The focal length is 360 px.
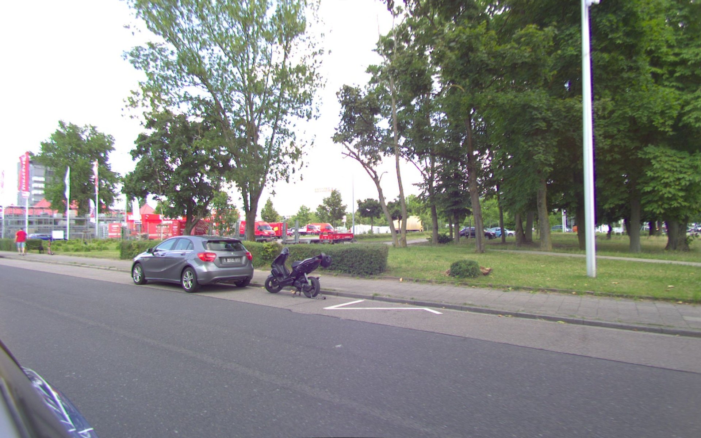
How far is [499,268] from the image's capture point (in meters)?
11.5

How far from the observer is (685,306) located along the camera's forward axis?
22.2ft

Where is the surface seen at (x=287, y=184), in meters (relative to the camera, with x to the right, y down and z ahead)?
(-4.39, -2.43, 27.80)

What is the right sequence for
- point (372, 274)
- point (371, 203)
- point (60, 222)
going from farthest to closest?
point (60, 222) > point (371, 203) > point (372, 274)

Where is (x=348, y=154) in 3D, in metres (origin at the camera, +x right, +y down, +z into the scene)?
(0.22, -3.98, 23.53)

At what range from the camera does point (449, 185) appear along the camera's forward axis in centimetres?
2722

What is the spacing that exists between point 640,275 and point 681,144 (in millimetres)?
14040

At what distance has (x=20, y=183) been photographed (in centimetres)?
4597

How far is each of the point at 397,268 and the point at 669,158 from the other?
39.6 feet

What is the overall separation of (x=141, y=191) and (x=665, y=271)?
1194 inches

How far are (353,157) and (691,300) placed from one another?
19.3 metres

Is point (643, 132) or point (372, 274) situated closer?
point (372, 274)

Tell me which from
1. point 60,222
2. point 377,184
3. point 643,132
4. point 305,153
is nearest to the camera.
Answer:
point 643,132

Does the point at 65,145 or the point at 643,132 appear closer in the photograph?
the point at 643,132

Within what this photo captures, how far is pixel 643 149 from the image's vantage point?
1603 cm

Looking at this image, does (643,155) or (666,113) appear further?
(643,155)

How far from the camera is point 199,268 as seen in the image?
29.4ft

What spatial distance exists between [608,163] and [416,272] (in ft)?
50.4

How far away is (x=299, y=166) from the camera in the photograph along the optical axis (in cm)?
2495

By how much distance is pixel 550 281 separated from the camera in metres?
8.88

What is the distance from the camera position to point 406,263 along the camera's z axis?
13.6 m

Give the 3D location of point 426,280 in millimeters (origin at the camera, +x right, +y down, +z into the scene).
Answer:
(2224, 1660, 9921)

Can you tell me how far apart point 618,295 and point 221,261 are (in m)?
8.82
